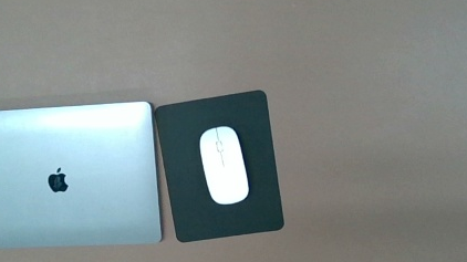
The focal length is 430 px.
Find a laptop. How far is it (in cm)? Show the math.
Pixel: (54, 176)
Edges: (52, 107), (61, 246)
Apparent size = sqrt((61 - 52)**2 + (246 - 107)**2) = 139 px
Actual size ~ 21.3 cm
Depth = focal length * actual size / apparent size = 430 * 21.3 / 139 = 65.9 cm
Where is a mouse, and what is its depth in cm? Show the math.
Pixel: (221, 154)
Edges: (215, 127), (231, 203)
Apparent size = sqrt((231 - 215)**2 + (203 - 127)**2) = 78 px
Actual size ~ 11.4 cm
Depth = focal length * actual size / apparent size = 430 * 11.4 / 78 = 62.8 cm
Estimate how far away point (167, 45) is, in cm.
61.7
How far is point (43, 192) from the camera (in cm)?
64.9
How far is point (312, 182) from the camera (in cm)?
63.2
